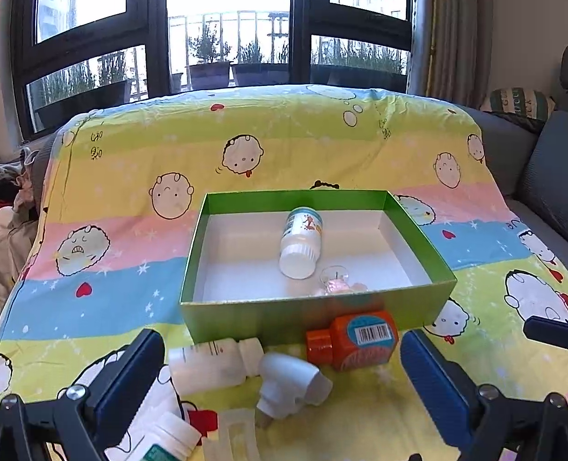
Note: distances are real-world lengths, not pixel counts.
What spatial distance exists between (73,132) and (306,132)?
462 millimetres

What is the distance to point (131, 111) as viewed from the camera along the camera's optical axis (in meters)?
0.47

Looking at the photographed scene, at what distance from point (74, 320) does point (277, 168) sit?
0.41m

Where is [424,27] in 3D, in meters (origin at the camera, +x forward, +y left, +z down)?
(0.813, -0.552, -0.828)

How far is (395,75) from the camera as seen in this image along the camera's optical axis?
1.24 metres

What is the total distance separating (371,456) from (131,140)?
56.0 centimetres

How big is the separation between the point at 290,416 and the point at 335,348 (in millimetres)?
74

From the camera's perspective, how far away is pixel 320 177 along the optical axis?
53.5cm

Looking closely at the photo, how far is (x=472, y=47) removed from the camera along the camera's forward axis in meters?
0.87

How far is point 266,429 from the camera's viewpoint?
19.8 cm

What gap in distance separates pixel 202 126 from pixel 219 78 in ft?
2.68

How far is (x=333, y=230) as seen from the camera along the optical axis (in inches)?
17.21

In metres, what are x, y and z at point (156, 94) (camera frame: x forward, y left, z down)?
(0.942, 0.496, -0.546)

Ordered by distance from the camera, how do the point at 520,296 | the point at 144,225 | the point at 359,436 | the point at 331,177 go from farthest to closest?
the point at 331,177 → the point at 144,225 → the point at 520,296 → the point at 359,436

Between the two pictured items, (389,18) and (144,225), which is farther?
(389,18)

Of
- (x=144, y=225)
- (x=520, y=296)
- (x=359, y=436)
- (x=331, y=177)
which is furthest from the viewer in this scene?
(x=331, y=177)

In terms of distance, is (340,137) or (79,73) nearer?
(340,137)

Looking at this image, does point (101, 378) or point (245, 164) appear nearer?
point (101, 378)

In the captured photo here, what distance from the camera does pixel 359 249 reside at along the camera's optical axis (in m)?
0.40

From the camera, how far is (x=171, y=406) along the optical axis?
20.8 cm

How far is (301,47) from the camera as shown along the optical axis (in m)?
0.99

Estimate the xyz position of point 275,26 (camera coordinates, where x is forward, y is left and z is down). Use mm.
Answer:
(994, 39, -886)

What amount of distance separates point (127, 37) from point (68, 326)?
3.419ft
